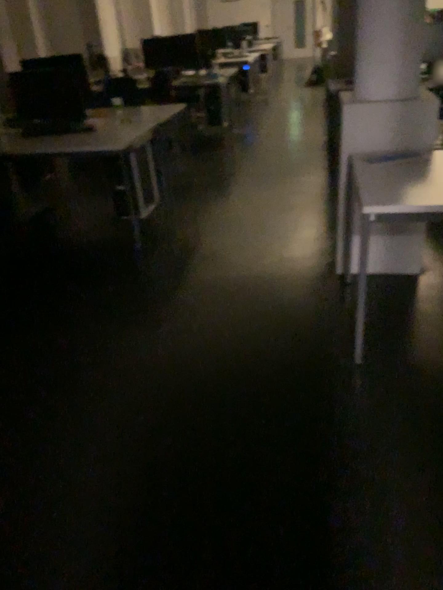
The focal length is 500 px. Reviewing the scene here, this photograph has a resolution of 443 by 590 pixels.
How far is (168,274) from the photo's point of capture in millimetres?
3176

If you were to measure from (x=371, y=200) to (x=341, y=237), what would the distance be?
4.46 ft

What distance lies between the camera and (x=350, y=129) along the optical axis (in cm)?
262

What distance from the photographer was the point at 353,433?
184cm

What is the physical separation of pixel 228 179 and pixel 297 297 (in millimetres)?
2383

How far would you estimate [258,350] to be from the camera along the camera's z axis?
2.36 m

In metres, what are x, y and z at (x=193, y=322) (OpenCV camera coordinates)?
(-0.14, 0.18, 2.62)

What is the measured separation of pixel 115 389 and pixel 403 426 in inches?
47.0

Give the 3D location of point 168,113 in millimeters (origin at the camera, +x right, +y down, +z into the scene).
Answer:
(-462, -1560, 4418)

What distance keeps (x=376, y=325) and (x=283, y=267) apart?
2.75 feet

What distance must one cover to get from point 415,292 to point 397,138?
81 centimetres

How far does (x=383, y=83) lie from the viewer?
99.2 inches

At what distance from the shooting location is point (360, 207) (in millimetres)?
1970

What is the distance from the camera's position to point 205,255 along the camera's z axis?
11.1 feet

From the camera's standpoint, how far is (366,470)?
169 cm

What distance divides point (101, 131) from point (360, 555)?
11.0ft

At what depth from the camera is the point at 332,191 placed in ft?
14.0

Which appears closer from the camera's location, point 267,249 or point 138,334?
point 138,334

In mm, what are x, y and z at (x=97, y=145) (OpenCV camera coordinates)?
(-853, -990, 3436)
